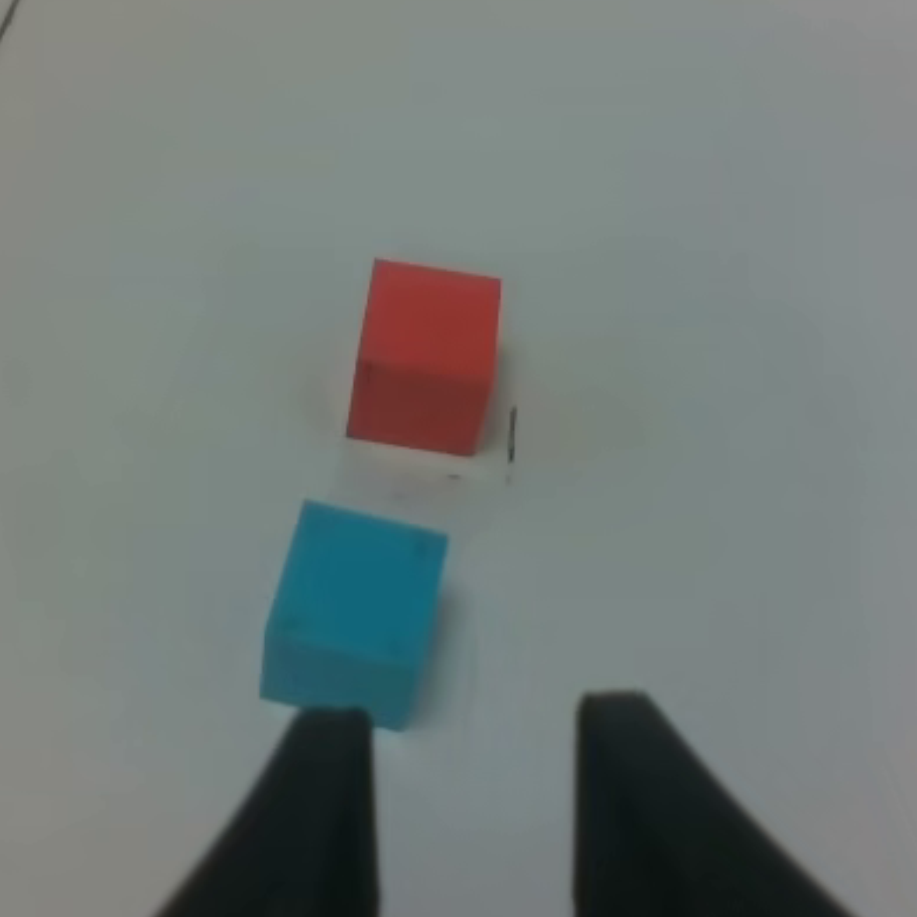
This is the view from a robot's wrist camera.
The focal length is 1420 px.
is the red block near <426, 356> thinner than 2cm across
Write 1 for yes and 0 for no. 0
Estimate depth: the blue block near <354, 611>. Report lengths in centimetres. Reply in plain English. The distance from the camera to the blue block near <354, 611> is 35.8cm.
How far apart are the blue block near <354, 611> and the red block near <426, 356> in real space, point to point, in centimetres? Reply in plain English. The straight-line distance between the blue block near <354, 611> and the red block near <426, 356> is 8.4cm.
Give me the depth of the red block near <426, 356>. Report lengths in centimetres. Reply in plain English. The camera sees the red block near <426, 356> at a depth of 40.6cm.
